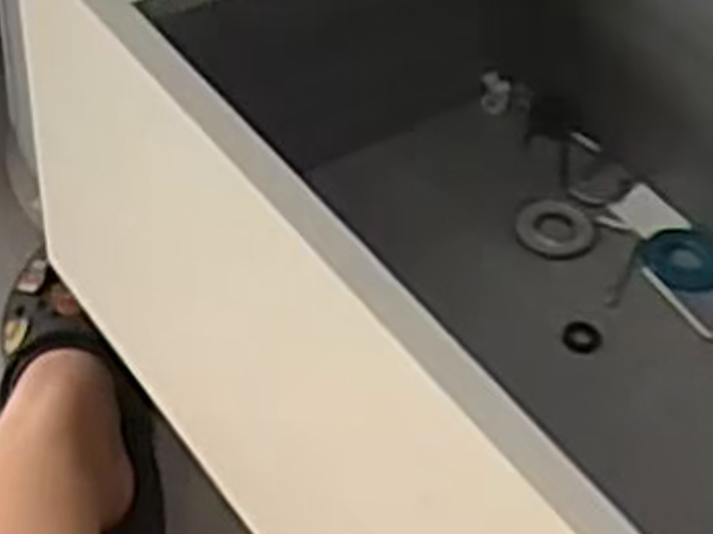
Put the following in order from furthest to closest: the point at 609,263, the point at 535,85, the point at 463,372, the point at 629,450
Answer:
the point at 535,85 > the point at 609,263 > the point at 629,450 > the point at 463,372

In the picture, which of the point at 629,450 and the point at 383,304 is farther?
the point at 629,450

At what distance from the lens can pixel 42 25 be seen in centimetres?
63.2

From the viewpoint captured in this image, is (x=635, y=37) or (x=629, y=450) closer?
(x=629, y=450)

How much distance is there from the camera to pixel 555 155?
798 mm

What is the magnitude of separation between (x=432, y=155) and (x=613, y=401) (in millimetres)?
188

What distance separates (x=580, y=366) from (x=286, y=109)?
26.9 cm

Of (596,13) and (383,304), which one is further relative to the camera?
(596,13)

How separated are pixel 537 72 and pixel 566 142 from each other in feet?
0.163

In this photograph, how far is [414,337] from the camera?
0.468 meters

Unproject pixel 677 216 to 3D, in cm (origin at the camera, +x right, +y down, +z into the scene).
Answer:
(17.7, -2.8, 76.7)

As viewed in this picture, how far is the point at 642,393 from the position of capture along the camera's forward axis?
2.255 ft

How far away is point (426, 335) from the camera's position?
1.538 ft

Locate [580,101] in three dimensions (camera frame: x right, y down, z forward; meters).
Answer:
(0.131, -0.097, 0.807)

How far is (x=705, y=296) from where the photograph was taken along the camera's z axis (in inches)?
28.91

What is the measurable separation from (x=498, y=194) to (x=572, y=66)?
0.308 ft

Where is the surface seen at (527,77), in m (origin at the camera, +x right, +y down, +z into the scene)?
(0.102, -0.114, 0.829)

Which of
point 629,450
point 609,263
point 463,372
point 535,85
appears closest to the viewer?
point 463,372

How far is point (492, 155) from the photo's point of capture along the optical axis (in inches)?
31.27

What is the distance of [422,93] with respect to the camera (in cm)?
87.9

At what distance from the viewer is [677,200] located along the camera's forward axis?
77.6 centimetres

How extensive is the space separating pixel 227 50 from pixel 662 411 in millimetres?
340

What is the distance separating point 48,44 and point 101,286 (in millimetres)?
133
